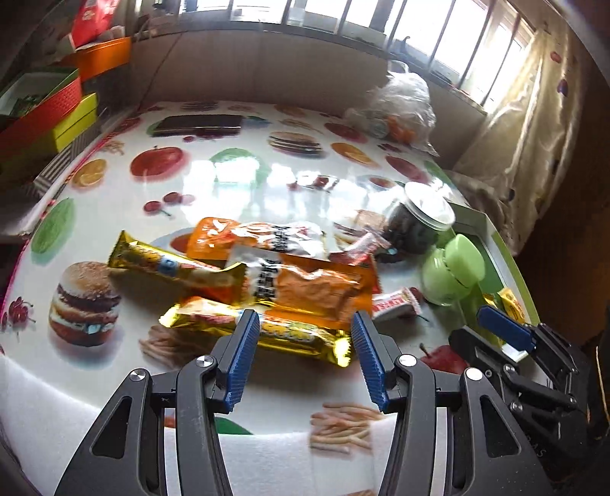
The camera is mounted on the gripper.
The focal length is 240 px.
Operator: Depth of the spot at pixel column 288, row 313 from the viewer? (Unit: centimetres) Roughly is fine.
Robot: about 17 centimetres
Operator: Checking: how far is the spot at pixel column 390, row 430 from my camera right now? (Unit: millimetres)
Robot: about 135 millimetres
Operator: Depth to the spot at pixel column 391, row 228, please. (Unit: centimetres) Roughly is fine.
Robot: about 27 centimetres
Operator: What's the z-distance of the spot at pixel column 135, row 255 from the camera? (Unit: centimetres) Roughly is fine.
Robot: about 16 centimetres
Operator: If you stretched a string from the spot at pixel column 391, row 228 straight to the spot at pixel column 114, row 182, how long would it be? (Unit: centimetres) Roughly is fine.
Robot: about 36 centimetres
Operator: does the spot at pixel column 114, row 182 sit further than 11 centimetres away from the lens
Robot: yes
